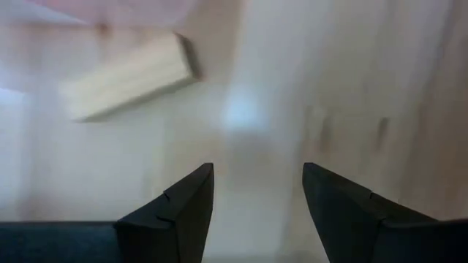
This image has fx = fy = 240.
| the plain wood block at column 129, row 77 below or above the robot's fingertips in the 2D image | above |
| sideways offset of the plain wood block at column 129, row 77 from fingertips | 3 inches left |
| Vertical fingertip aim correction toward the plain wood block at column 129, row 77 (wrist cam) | up |
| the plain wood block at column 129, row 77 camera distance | 5 inches |
